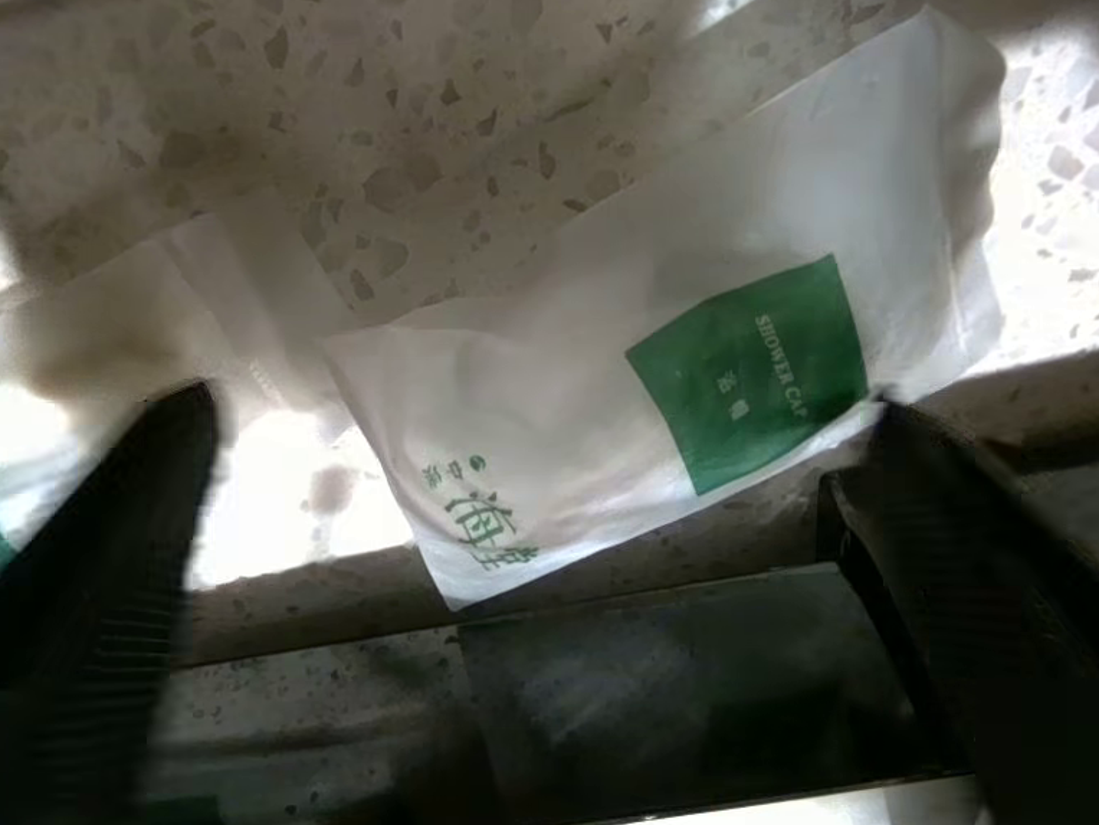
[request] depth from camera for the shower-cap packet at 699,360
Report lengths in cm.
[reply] 11.8 cm.
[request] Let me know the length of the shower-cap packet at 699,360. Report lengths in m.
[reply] 0.089 m.
